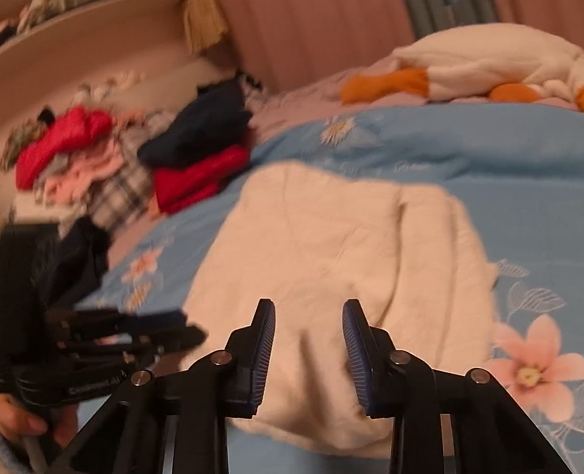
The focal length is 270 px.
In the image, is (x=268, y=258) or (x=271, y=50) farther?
(x=271, y=50)

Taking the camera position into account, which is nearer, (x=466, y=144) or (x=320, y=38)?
(x=466, y=144)

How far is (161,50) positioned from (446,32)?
4.933 feet

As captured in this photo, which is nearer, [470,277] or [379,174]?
[470,277]

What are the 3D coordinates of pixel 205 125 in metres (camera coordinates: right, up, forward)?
(-0.198, 0.250, 0.560)

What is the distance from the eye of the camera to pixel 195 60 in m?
1.335

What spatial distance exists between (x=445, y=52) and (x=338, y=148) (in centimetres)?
33.6

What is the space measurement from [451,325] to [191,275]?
13.96 inches

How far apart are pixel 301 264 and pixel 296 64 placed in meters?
1.376

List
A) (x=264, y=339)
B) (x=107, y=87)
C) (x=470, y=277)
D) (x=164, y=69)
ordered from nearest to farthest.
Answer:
(x=264, y=339) < (x=470, y=277) < (x=107, y=87) < (x=164, y=69)

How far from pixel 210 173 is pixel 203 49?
4.137ft

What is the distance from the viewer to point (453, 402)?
0.192 ft

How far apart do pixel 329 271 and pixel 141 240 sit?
0.556 meters

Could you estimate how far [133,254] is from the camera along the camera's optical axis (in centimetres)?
54.9

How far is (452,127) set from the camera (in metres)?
0.335

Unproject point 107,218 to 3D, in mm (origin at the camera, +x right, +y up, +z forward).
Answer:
(-550, 53, 678)

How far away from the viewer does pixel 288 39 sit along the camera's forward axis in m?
1.140

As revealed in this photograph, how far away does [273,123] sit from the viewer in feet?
2.254

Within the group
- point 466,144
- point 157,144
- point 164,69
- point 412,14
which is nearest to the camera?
point 466,144

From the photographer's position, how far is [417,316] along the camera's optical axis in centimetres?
15.7

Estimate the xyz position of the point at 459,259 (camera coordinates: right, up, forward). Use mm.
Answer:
(122, -16, 172)

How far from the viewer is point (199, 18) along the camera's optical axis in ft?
3.688

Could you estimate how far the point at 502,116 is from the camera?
0.959 feet
